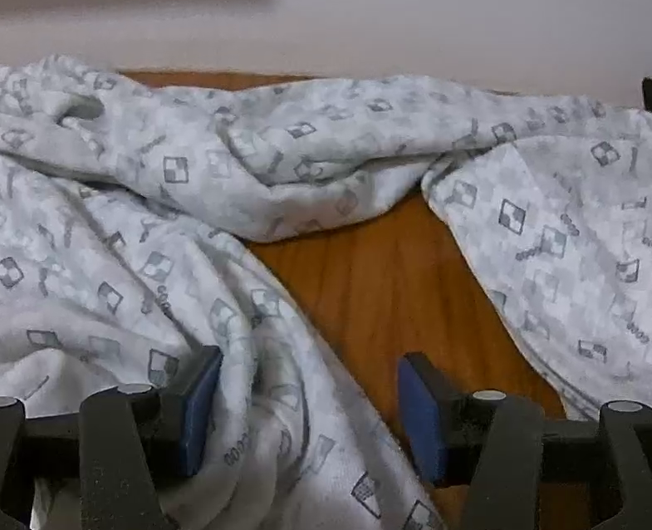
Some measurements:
less depth (pixel <83, 465> vs pixel <87, 173>) = pixel <83, 465>
less depth (pixel <294, 38> vs pixel <47, 458>) = pixel <47, 458>
less depth (pixel <180, 262> vs pixel <224, 161>) = pixel <180, 262>
pixel <198, 302> depth estimate = 5.6 in
line length pixel <224, 161> to pixel <294, 38> = 6.3 in
